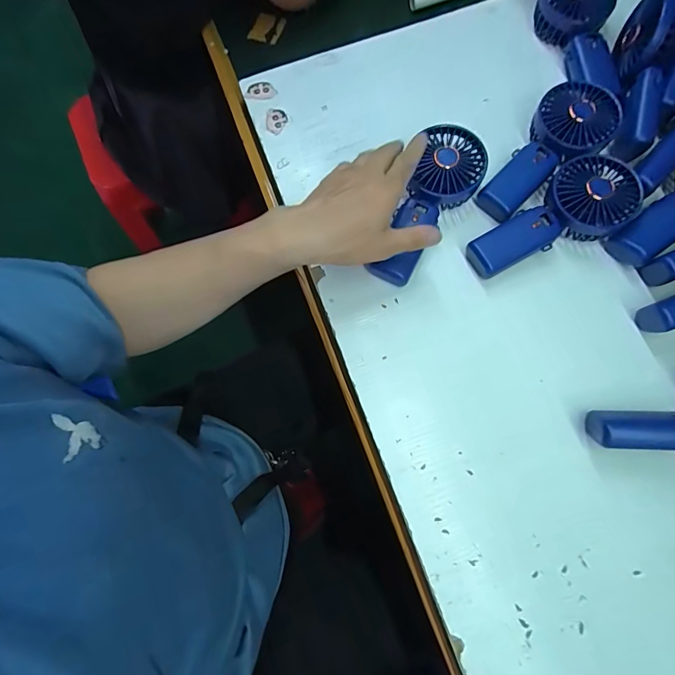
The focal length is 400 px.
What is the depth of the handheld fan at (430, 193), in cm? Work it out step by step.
Edge pixels: (465, 128), (398, 286)
Actual span ≈ 18.6 cm
Span in the image = √((465 - 398)² + (286 - 128)²) = 172 px
Depth = focal length × actual span / span in the image = 400 × 18.6 / 172 = 43.3 cm
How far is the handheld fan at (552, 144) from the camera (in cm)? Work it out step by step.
Edge pixels: (606, 89), (484, 211)
Actual span ≈ 18.7 cm
Span in the image = √((606 - 484)² + (211 - 89)²) = 173 px
Depth = focal length × actual span / span in the image = 400 × 18.7 / 173 = 43.2 cm
